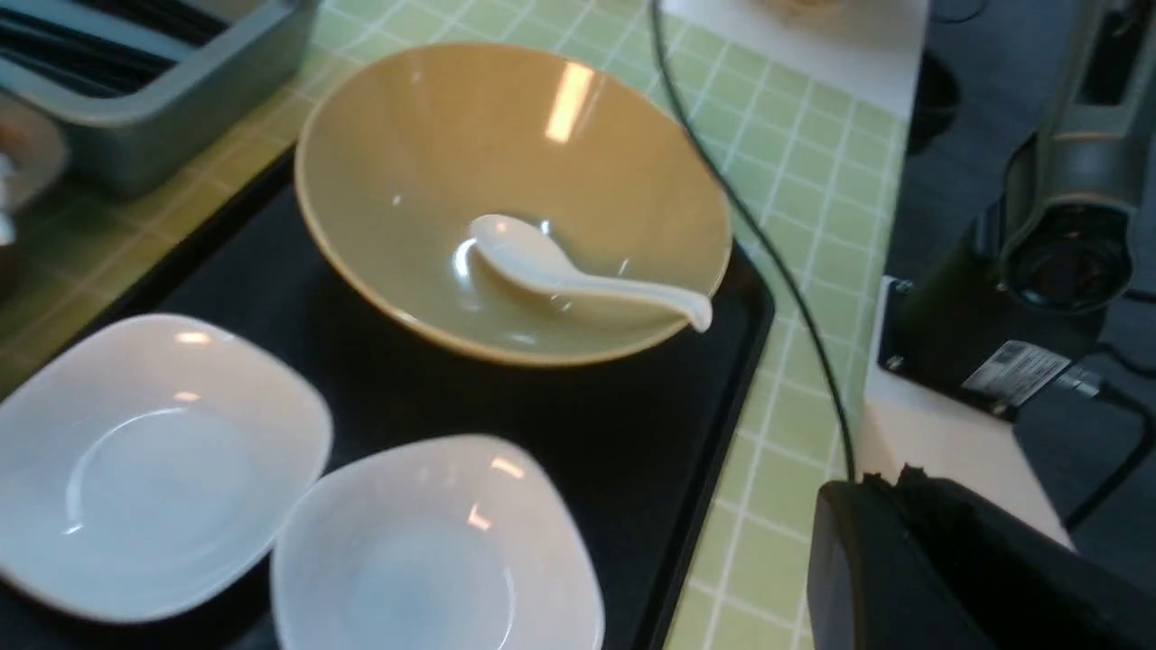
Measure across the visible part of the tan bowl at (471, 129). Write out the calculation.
True size ≈ 21.6 cm
Opposite edges: (302, 133), (721, 276)
Size in pixels = √((721 - 302)² + (276 - 133)²) = 443 px
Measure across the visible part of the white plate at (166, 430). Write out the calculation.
True size ≈ 13.1 cm
Opposite edges: (46, 603), (232, 335)
Size in pixels = √((232 - 46)² + (603 - 335)²) = 326 px
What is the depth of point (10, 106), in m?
0.36
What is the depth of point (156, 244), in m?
0.44
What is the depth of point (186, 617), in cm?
33.0
